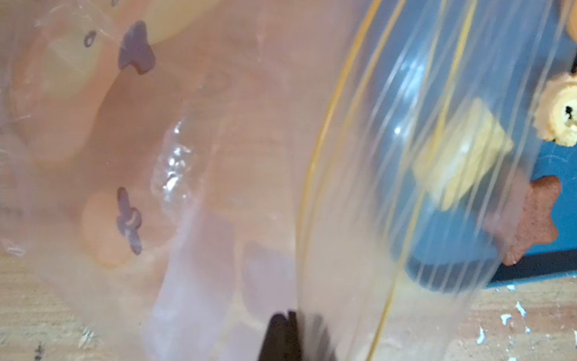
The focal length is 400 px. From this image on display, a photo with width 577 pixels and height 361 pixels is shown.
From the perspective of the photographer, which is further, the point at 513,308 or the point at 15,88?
the point at 513,308

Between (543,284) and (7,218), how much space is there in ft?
0.938

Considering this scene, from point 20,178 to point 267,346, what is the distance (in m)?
0.161

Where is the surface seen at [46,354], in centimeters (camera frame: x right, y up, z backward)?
(-10.9, -7.1, -19.9)

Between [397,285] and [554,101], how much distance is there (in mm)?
133

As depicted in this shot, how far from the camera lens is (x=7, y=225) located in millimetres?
192

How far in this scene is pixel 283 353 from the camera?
0.086 meters

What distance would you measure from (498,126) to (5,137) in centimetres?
25.9

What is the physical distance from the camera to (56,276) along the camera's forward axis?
0.197m

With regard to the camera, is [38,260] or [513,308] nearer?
[38,260]

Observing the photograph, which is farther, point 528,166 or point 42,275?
point 528,166

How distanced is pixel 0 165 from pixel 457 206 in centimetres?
23.2

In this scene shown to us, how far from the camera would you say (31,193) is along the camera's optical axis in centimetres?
19.2

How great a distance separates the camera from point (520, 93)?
230 mm

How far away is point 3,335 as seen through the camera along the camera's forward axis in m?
0.195

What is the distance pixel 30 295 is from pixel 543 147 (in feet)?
0.917

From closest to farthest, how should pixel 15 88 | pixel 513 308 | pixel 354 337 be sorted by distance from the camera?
1. pixel 15 88
2. pixel 354 337
3. pixel 513 308

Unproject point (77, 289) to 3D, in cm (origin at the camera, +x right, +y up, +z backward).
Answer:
(-9.8, -4.6, -19.9)

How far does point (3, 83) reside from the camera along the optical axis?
0.615ft

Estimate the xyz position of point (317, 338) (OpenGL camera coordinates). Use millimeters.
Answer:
(6, -31, -91)

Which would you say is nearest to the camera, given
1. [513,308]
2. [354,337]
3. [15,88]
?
[15,88]

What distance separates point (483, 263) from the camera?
227 mm

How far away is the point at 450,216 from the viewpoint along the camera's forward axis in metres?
0.226
